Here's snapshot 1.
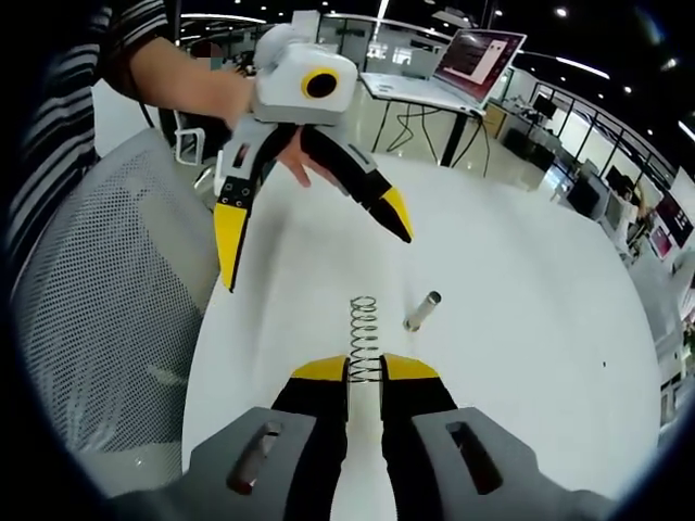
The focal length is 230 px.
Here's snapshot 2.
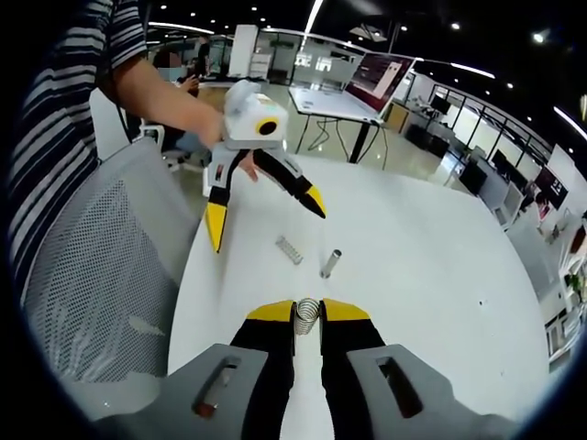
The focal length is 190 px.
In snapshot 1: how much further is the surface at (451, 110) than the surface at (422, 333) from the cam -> About 176 millimeters
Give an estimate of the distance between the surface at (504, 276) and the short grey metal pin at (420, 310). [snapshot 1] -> About 179 millimeters
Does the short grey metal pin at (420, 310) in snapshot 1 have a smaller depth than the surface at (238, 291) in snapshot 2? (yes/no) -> Yes
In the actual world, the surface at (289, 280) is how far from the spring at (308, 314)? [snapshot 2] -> About 156 millimeters
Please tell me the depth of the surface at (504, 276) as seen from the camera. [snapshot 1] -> About 278 millimeters
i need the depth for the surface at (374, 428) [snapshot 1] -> About 148 millimeters
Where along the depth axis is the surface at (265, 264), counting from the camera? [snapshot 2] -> About 275 millimeters
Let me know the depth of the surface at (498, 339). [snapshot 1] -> About 213 millimeters
